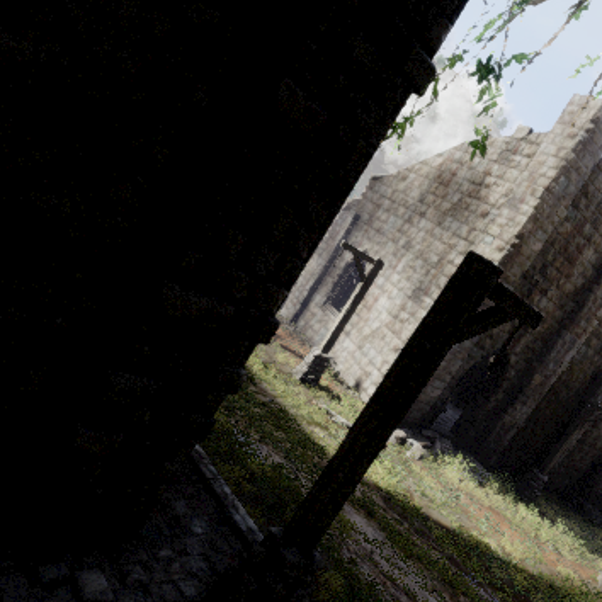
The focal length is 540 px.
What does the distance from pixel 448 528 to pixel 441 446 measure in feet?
17.2

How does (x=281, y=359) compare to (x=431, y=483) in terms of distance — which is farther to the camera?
(x=281, y=359)

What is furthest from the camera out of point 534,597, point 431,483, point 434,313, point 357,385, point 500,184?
point 357,385

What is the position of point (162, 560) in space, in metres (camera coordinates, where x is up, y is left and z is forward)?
(-3.04, 1.59, 6.35)

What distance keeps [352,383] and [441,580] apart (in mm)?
11158

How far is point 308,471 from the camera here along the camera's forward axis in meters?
11.8

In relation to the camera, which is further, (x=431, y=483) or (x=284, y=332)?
(x=284, y=332)

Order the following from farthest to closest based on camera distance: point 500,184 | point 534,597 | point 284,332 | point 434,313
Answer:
point 284,332 → point 500,184 → point 534,597 → point 434,313

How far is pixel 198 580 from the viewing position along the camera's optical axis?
20.7ft

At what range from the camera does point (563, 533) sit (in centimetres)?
1767

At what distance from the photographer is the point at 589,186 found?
17566 mm

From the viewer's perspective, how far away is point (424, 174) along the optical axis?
22.7 metres

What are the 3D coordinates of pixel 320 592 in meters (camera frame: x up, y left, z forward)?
(-4.55, -0.30, 8.07)

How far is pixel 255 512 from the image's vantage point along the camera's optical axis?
9.46 m

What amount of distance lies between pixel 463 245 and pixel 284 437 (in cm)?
1010

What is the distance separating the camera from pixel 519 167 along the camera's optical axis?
18.2 meters

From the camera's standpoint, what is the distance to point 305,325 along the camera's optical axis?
25.7m

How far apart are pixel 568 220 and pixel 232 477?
14285 millimetres

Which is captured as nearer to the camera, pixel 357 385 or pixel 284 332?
pixel 357 385

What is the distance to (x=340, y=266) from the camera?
25263 mm

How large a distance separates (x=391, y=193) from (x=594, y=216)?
28.7 feet

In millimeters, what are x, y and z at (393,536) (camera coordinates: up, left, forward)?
(-5037, -1975, 10977)

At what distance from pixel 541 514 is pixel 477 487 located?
4228 mm
